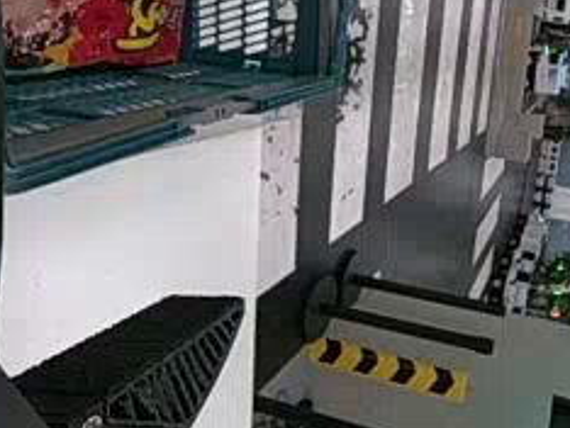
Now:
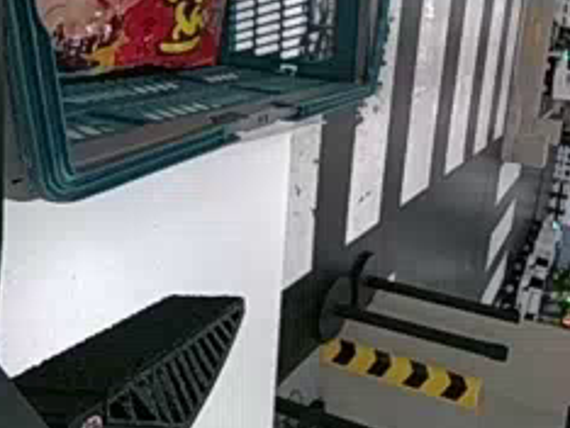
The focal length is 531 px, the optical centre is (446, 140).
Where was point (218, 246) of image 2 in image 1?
[187, 244]
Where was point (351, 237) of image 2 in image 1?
[335, 235]
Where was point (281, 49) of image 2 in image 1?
[244, 45]
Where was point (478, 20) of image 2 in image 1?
[458, 16]
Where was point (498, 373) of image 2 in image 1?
[484, 366]
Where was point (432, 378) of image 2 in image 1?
[419, 373]
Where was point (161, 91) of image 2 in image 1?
[120, 88]
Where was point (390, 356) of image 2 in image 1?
[377, 353]
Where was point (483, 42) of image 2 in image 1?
[464, 38]
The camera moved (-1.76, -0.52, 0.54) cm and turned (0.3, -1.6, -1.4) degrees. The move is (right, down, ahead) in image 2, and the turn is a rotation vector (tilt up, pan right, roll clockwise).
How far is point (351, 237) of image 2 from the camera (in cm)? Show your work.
Same point in image 1: (335, 235)
Lens distortion: small
With the camera's turn undone = (335, 235) rotated by (-0.3, 1.6, 1.4) degrees = (348, 235)
Disparity in x = 348 - 351 = -3 px, too small to triangulate
Depth ≈ 273.1 cm
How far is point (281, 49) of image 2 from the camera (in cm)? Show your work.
Same point in image 1: (244, 45)
Lens distortion: small
With the camera's turn undone = (244, 45) rotated by (-0.3, 1.6, 1.4) degrees = (263, 44)
Disparity in x = 263 - 281 = -18 px
Pixels from centre = 263 - 446 = -183 px
Depth = (focal length × move right - pixels from centre × move ahead) / disparity = (531 × (-1.76) - (-183) × 0.54) / (-18) = (-934.56 - (-98.82)) / (-18) = -835.74 / (-18) = 46.4 cm
